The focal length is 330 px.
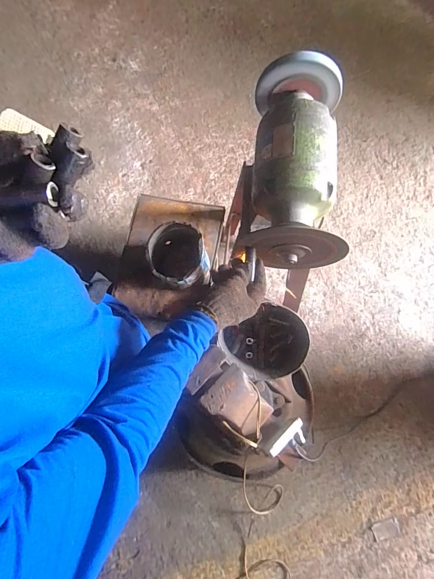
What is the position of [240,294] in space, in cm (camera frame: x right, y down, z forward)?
(4.0, 0.8, 56.1)

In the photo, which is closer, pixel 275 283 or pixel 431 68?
pixel 275 283

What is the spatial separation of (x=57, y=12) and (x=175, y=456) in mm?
2542

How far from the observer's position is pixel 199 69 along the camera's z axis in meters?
1.886

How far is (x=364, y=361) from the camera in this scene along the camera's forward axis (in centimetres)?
142.8

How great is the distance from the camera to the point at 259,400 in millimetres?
905

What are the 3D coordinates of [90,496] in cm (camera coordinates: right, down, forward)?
(-11.6, 19.0, 30.5)

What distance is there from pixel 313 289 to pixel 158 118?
3.959 feet

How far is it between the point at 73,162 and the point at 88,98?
1831 millimetres

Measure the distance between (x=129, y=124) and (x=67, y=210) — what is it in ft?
5.523

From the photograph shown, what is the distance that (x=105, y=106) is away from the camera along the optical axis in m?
1.776

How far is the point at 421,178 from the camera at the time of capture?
1.661m

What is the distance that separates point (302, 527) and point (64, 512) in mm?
1349

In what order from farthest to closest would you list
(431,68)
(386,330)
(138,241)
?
(431,68)
(386,330)
(138,241)

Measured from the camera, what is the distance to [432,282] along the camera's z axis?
1.527 metres

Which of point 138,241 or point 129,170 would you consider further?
point 129,170

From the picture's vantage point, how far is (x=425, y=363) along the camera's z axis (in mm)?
1434

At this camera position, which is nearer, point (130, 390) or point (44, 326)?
point (44, 326)

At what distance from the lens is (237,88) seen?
74.38 inches

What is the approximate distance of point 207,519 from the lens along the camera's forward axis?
1297mm

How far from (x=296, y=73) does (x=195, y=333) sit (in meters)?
0.556

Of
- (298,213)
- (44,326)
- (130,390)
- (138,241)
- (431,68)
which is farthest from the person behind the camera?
(431,68)

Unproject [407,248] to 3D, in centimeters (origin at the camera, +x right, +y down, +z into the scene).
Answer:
(90.3, -19.2, 156.7)
